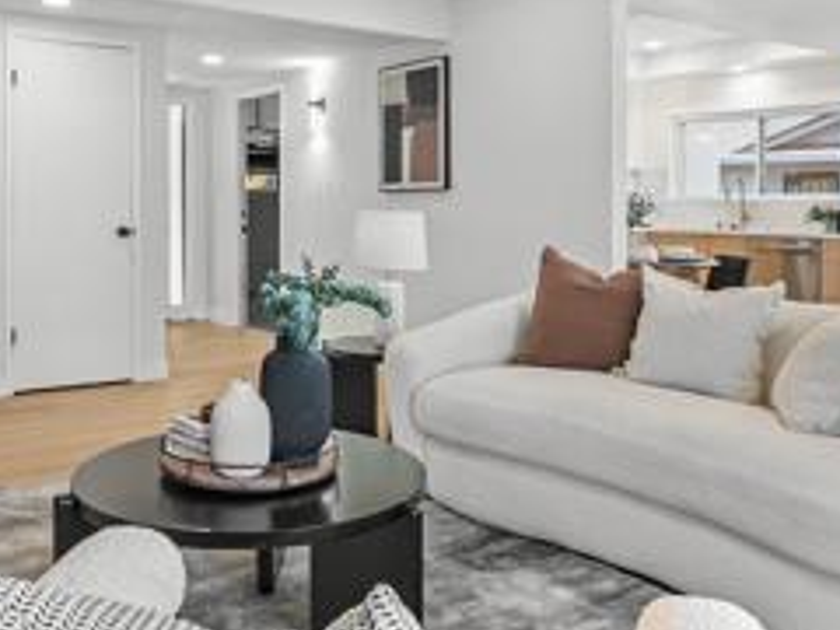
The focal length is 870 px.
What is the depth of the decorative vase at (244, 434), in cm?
218.7
